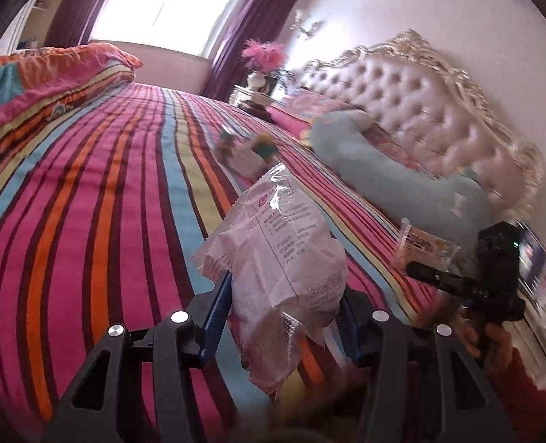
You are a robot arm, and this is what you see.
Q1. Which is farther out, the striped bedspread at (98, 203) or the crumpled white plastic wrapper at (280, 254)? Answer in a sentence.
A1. Measured from the camera, the farther of the striped bedspread at (98, 203) and the crumpled white plastic wrapper at (280, 254) is the striped bedspread.

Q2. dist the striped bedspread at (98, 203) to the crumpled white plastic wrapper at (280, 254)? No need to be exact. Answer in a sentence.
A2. As the crow flies, the striped bedspread at (98, 203) to the crumpled white plastic wrapper at (280, 254) is 0.24 m.

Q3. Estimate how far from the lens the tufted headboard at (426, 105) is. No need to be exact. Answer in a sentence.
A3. In camera coordinates, the tufted headboard at (426, 105) has a depth of 0.80 m.

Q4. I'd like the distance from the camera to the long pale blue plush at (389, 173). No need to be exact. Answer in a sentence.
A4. The long pale blue plush at (389, 173) appears at a camera distance of 0.73 m.

